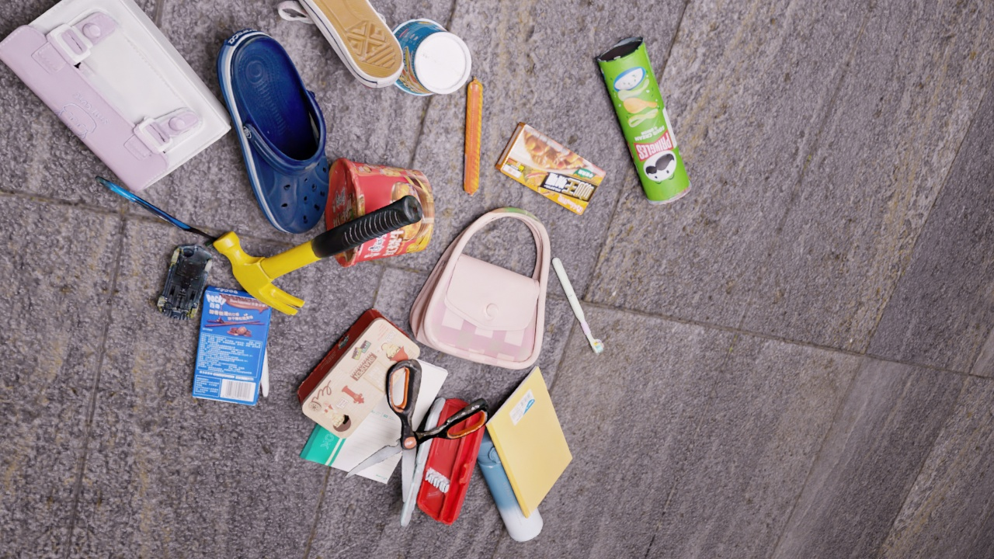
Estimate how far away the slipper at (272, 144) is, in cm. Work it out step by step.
Edge pixels: (244, 29), (309, 230)
Physical size across the view ≈ 24.9 cm
Size in pixels = √((309 - 244)² + (230 - 29)²) = 211 px
Focal length ≈ 710 px
Distance = focal length × physical size / size in pixels = 710 × 24.9 / 211 = 83.8 cm
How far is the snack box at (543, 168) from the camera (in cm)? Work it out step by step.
Edge pixels: (507, 143), (593, 193)
Physical size across the view ≈ 14.5 cm
Size in pixels = √((593 - 507)² + (193 - 143)²) = 99 px
Distance = focal length × physical size / size in pixels = 710 × 14.5 / 99 = 104.0 cm
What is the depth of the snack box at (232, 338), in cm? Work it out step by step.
Edge pixels: (241, 290), (227, 402)
Physical size across the view ≈ 15.1 cm
Size in pixels = √((241 - 227)² + (402 - 290)²) = 113 px
Distance = focal length × physical size / size in pixels = 710 × 15.1 / 113 = 94.9 cm
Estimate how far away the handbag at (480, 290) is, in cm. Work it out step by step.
Edge pixels: (504, 207), (504, 368)
Physical size across the view ≈ 23.6 cm
Size in pixels = 368 - 207 = 161 px
Distance = focal length × physical size / size in pixels = 710 × 23.6 / 161 = 104.1 cm
